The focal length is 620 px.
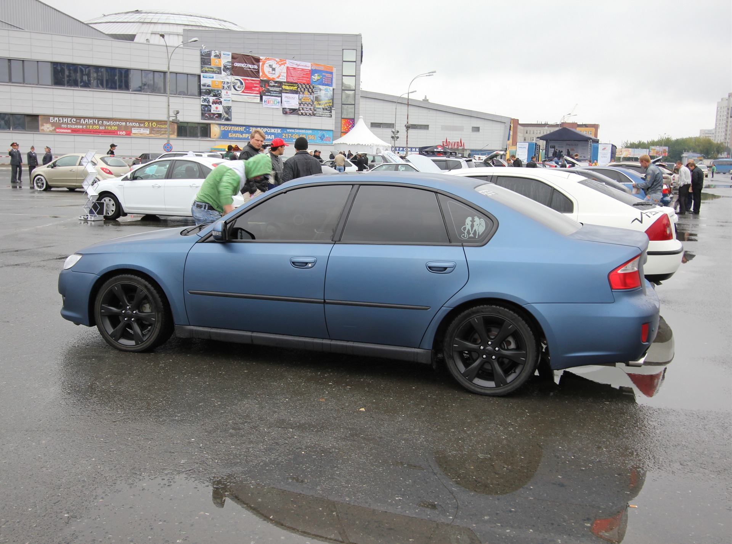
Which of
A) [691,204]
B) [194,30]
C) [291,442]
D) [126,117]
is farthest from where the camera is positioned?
[194,30]

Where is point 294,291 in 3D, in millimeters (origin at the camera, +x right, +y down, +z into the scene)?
(-534, 148, 4605)

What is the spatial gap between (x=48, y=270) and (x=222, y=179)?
3.45 meters

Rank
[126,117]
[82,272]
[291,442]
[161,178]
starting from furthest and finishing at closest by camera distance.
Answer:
[126,117] → [161,178] → [82,272] → [291,442]

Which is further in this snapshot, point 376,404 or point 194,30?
point 194,30

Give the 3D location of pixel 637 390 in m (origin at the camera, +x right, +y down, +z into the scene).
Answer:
(2.03, 0.89, 4.62)

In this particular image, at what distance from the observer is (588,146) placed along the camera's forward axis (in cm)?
4609

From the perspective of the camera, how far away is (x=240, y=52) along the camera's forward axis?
229ft

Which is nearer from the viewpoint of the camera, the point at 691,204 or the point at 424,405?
the point at 424,405

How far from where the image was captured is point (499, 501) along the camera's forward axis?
302cm

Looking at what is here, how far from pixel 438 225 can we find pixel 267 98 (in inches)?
2259

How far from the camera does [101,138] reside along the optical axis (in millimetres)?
54000

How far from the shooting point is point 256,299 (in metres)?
4.72

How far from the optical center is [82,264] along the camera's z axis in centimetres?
525

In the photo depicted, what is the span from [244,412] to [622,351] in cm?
252

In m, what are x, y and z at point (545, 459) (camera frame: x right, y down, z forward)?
(1.02, 1.06, 3.49)

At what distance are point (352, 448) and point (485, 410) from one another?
3.46 ft

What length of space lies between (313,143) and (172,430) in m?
59.6

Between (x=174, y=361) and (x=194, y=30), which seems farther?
(x=194, y=30)

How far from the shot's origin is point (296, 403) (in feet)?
13.8

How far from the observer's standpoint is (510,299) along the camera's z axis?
4152mm

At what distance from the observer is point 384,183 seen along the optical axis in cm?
469

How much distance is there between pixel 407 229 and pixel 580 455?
1.91 meters
